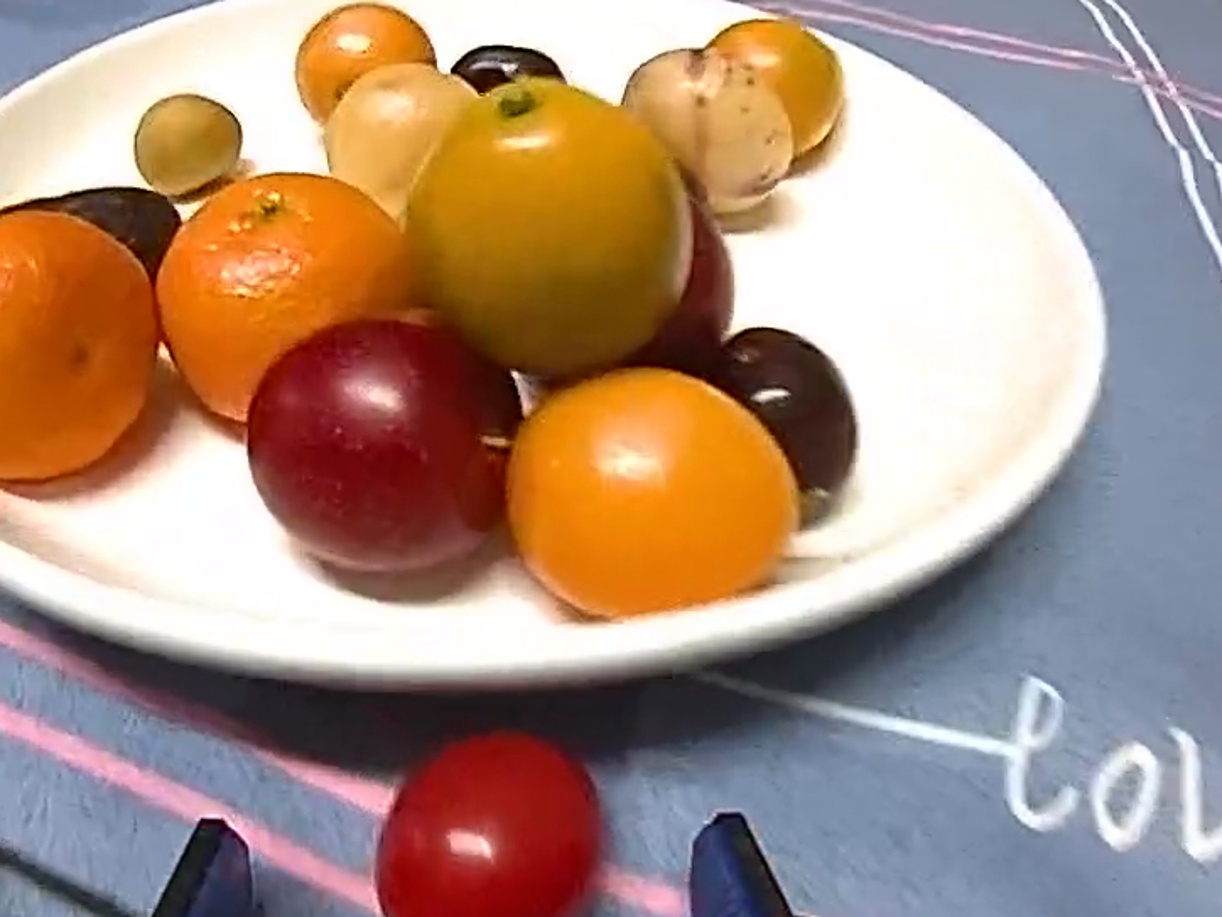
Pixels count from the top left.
Input: Imagine someone sliding the larger yellow-orange fruit seen at (27, 341) over to the red fruit seen at (383, 433). Right or left, in the image?
Output: Right
Input: Is the red fruit seen at (383, 433) too wide for the jaws at an opening of 0.57 inches? Answer yes or no.
Output: Yes
Input: So in this shot, is the white plate seen at (917, 250) right or left of the red fruit seen at (383, 433)?
Output: Right
